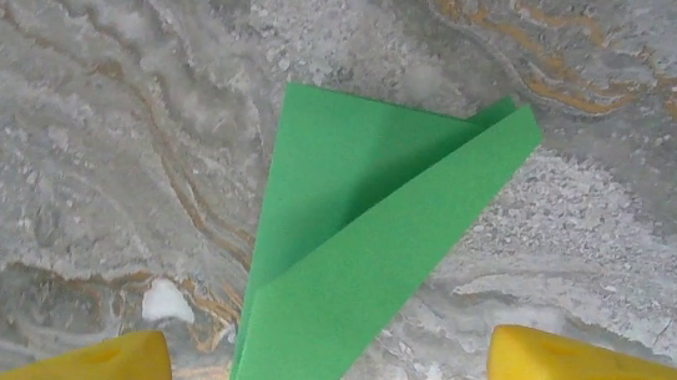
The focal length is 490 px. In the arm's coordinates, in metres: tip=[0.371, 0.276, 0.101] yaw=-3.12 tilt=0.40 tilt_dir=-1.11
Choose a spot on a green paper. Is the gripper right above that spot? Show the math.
Green paper: pixel (377, 183)
Going straight down, the gripper lands at: (362, 266)
Offset right in the picture ≈ 0.004 m
Offset up in the picture ≈ 0.024 m
Picture right, in the arm's axes = (cos(yaw), sin(yaw)) = (cos(-3.12), sin(-3.12)) = (-1.000, -0.022)
Picture up, in the arm's axes = (-sin(yaw), cos(yaw)) = (0.022, -1.000)
Move = offset right · picture right + offset up · picture up = 0.004 · (-1.000, -0.022) + 0.024 · (0.022, -1.000) = (-0.003, -0.024) m
New position = tip + move = (0.371, 0.276) + (-0.003, -0.024) = (0.368, 0.252) m
Length of the move = √((-0.003)² + (-0.024)²) = 0.024 m
Lined up (within 0.02 m)? 0.024 ≥ 0.02, so no
